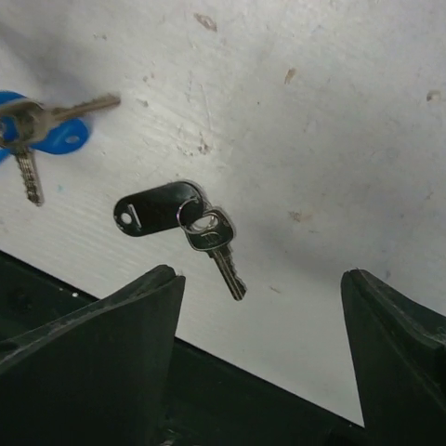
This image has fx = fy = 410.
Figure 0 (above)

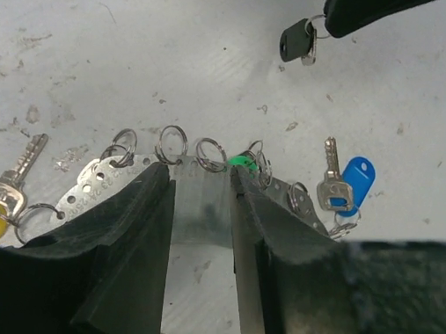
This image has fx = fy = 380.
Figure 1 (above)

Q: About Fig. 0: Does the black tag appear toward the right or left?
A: Left
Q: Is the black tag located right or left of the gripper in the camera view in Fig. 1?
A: Right
